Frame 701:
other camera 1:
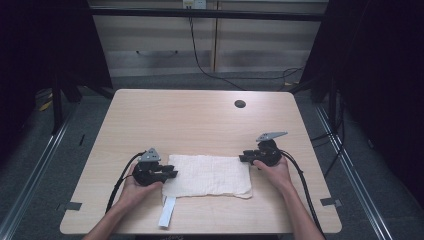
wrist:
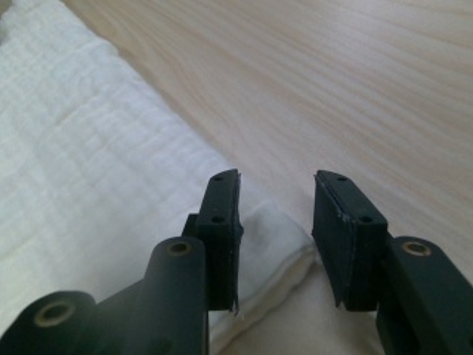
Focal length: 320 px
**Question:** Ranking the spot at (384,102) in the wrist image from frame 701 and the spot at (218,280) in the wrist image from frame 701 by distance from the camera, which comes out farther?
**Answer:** The spot at (384,102) in the wrist image from frame 701

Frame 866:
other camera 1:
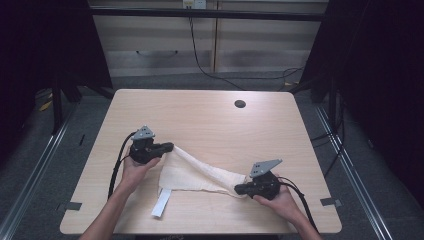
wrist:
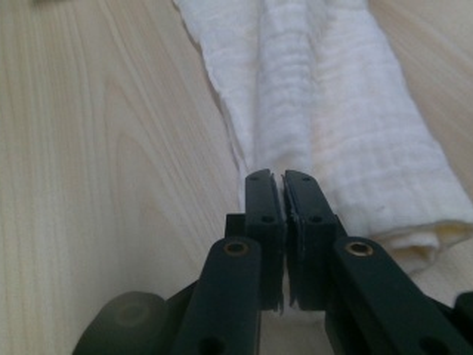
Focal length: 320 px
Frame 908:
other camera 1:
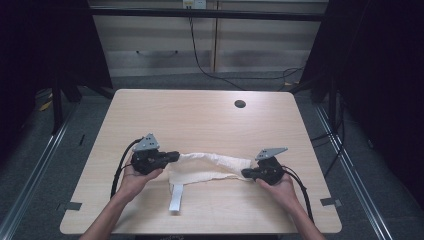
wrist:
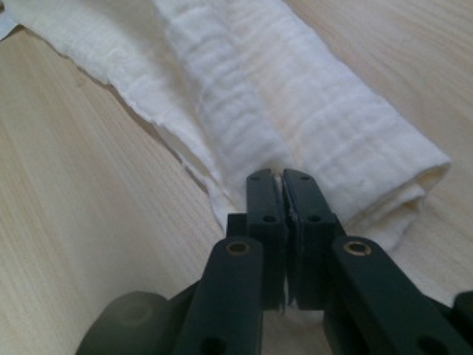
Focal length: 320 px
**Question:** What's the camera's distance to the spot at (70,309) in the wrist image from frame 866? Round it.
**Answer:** 5 in

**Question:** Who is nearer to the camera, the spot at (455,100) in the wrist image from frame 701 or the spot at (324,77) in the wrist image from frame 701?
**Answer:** The spot at (455,100) in the wrist image from frame 701

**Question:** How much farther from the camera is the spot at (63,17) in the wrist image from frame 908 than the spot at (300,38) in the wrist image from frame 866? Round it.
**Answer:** 2 in

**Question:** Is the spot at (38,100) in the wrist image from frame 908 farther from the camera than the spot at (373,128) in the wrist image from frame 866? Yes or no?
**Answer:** Yes

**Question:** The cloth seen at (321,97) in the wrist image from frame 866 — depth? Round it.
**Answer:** 5 in

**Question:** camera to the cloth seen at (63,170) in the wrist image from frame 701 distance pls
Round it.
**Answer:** 5 in

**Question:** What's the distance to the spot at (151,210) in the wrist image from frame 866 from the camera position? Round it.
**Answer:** 5 in

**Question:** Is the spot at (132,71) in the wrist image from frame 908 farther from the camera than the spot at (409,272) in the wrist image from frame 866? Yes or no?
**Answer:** Yes

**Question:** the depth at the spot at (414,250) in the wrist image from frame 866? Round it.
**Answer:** 3 in

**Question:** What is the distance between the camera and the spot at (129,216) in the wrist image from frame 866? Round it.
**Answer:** 5 in

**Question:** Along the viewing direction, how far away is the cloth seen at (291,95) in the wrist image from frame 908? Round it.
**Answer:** 5 in

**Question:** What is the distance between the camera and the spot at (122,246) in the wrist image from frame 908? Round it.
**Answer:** 5 in

